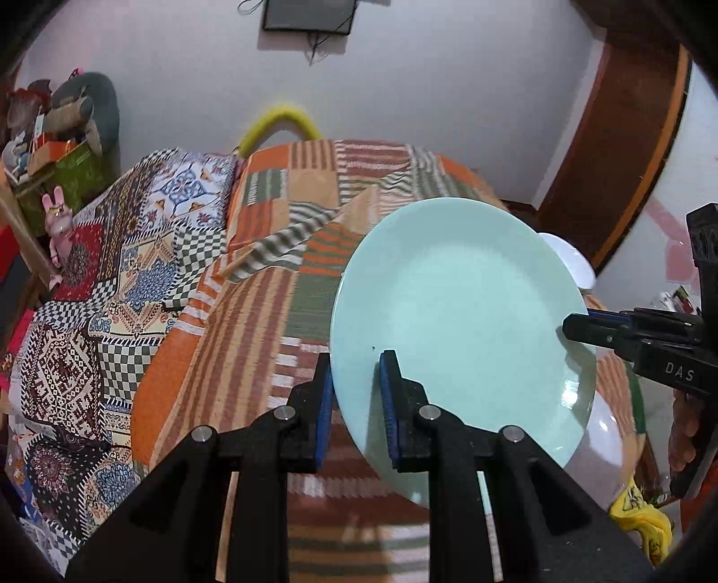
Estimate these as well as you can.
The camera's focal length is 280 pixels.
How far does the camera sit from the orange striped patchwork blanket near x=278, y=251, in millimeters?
400 mm from the camera.

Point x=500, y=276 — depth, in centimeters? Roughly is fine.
Roughly 16 cm from the viewpoint.

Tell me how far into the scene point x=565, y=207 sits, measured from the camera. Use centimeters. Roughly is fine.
Maybe 171 cm.

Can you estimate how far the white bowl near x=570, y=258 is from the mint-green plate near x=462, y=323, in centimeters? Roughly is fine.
About 46 cm, straight-line.

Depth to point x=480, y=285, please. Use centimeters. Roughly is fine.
16 cm from the camera.

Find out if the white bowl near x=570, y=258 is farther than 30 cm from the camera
yes

